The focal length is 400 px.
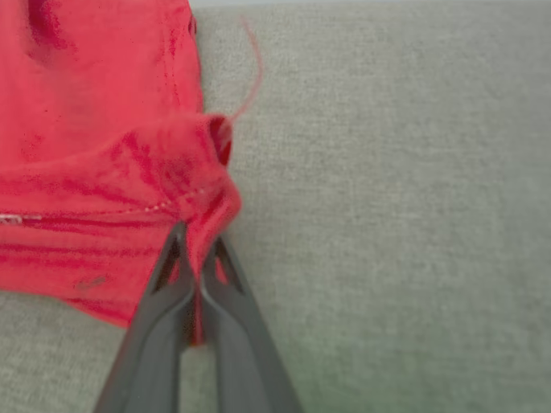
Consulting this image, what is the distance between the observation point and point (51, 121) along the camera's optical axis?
5.92 inches

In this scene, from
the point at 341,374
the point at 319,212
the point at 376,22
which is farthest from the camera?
the point at 376,22

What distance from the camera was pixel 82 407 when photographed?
97 millimetres

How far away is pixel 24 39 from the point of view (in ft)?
0.59

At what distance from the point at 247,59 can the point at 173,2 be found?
6.2 centimetres

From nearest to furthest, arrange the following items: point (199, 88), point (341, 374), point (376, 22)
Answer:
point (341, 374)
point (199, 88)
point (376, 22)

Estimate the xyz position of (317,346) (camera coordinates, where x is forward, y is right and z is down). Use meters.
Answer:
(0.113, 0.011, 0.039)

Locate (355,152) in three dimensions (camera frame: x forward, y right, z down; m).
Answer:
(0.158, 0.029, -0.021)

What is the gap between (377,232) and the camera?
137 mm

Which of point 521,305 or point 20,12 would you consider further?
point 20,12

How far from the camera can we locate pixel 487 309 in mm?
124

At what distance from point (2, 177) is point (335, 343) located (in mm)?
125

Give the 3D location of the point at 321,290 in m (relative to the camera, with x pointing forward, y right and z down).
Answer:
(0.123, 0.013, 0.025)

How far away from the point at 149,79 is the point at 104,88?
0.85 inches

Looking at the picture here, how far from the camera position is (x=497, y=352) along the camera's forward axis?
4.60 inches

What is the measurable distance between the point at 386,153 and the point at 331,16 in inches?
4.30

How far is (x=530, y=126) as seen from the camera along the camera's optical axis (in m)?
0.17

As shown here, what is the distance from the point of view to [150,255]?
118 mm

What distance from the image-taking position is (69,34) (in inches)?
7.84

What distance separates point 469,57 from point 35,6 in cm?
22.9

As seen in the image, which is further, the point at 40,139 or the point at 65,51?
the point at 65,51

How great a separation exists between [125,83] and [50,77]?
0.04m

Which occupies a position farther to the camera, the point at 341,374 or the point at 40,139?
the point at 40,139
